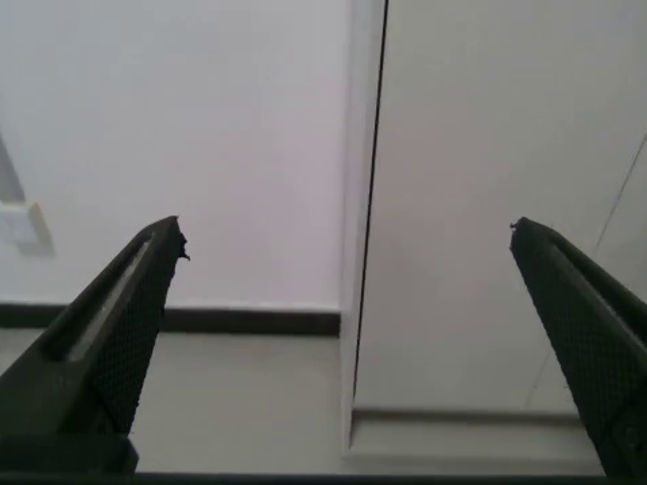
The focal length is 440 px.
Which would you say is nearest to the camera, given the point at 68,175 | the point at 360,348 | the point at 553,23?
the point at 553,23

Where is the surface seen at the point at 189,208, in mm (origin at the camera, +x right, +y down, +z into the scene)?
(-198, -50, 640)

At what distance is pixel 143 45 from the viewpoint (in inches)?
20.77

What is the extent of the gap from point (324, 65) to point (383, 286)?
0.288 meters

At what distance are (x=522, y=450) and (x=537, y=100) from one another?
50.5cm

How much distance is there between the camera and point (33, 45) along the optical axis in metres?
0.525

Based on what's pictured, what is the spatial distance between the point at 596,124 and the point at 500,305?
19.1cm

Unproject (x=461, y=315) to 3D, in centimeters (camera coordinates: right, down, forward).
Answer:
(14.2, 7.6, 45.9)

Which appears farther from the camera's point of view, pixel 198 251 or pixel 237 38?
pixel 198 251

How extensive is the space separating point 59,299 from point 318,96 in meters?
0.544

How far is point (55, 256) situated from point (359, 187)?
0.549 metres

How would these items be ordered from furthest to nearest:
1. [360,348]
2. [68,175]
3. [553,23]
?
[68,175], [360,348], [553,23]

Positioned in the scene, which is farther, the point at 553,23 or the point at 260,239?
the point at 260,239

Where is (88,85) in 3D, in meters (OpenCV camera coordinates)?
(-0.299, -0.199, 0.549)

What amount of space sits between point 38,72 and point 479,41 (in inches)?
20.65

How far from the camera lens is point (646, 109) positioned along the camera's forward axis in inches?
13.46

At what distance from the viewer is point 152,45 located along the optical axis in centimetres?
52.8

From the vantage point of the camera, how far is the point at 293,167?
0.608 m

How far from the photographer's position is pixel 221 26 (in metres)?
0.520

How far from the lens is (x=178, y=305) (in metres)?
0.728

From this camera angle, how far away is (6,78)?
1.784 ft

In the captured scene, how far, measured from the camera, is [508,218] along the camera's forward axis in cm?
39.2
